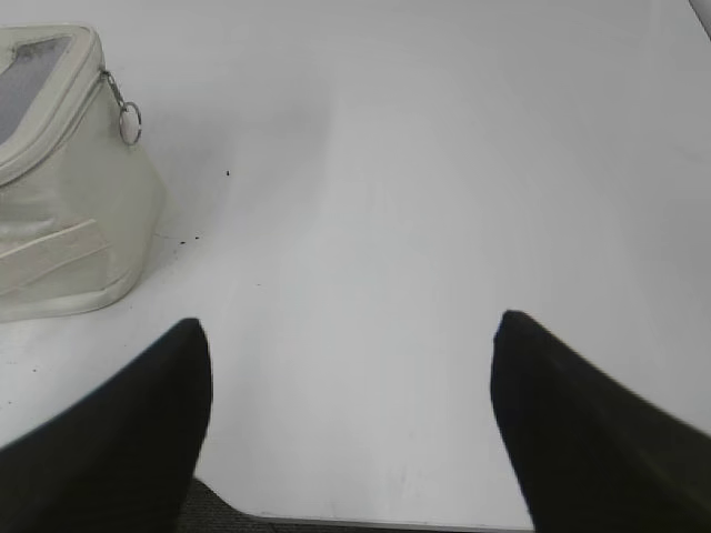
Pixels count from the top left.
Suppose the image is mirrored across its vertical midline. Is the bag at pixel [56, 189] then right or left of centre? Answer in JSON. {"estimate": "right"}
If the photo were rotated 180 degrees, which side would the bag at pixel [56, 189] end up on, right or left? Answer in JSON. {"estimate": "right"}
